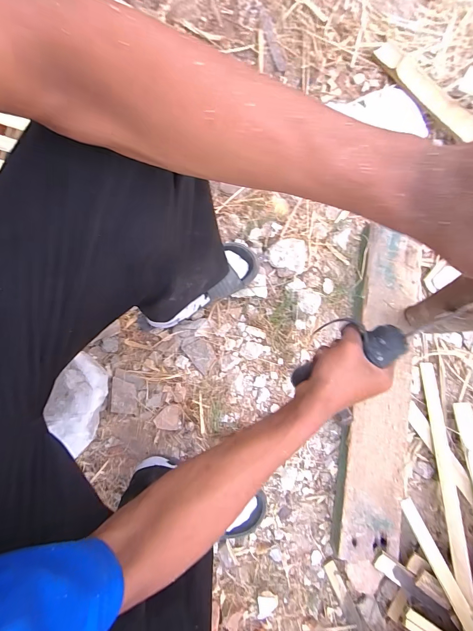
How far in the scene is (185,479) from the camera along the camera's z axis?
29.1 cm

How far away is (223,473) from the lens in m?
0.285

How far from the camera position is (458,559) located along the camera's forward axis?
1.745 feet

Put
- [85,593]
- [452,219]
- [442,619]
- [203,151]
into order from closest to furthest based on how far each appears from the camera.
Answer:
[452,219] → [203,151] → [85,593] → [442,619]

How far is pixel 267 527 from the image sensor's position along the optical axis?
1.994ft

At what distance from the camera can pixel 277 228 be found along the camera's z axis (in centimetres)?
69.0

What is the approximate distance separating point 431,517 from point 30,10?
2.820 feet

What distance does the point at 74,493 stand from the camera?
346 mm

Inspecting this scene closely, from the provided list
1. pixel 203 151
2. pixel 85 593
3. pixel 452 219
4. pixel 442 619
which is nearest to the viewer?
pixel 452 219

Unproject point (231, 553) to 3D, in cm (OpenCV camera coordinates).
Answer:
(-1.0, 45.6, 58.6)

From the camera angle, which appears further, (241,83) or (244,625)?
(244,625)

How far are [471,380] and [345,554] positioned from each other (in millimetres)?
417

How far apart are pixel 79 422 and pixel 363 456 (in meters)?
0.547

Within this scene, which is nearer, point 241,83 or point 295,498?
point 241,83

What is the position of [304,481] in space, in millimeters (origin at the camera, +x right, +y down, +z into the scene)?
(140, 340, 628)

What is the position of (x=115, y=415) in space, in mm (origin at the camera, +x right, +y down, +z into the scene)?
(-265, 219, 668)

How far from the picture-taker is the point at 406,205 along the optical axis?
16.9 cm

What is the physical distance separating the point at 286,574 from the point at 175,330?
529 mm

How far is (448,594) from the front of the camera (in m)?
0.513

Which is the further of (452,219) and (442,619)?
(442,619)

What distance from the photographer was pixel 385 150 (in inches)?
6.68

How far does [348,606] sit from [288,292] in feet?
2.011

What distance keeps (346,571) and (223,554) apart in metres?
0.231
